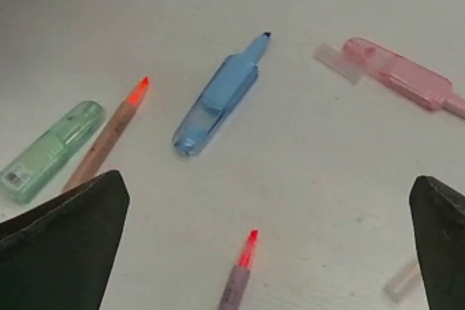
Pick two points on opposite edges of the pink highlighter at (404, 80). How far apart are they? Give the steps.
True size ≈ 2.7 cm
Opposite edges: (399, 95), (413, 61)
Apparent size = √((413 − 399)² + (95 − 61)²) = 37 px
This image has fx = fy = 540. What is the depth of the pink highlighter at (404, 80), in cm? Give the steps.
Depth = focal length × true size ÷ apparent size = 540 × 2.7 ÷ 37 = 39.4 cm
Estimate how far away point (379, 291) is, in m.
0.324
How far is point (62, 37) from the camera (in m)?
0.425
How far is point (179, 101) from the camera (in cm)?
39.3
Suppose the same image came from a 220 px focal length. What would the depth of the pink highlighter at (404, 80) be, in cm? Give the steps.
Depth = focal length × true size ÷ apparent size = 220 × 2.7 ÷ 37 = 16.1 cm
